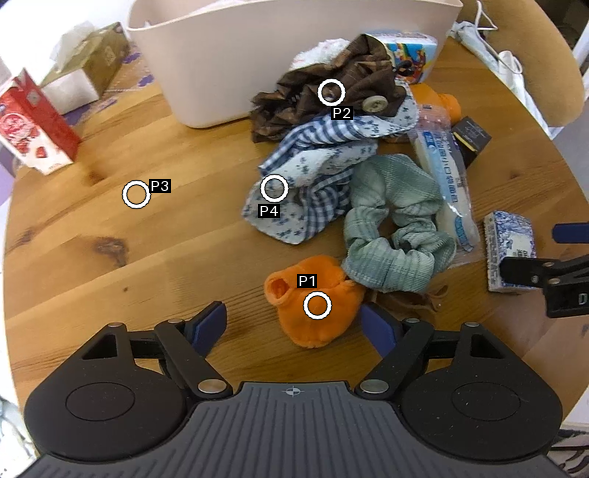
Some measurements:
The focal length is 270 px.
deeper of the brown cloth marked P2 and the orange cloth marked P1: The orange cloth.
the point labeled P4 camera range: 16cm.
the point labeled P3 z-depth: 21cm.
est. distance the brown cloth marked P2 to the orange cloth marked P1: 12cm.
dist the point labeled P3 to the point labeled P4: 13cm.
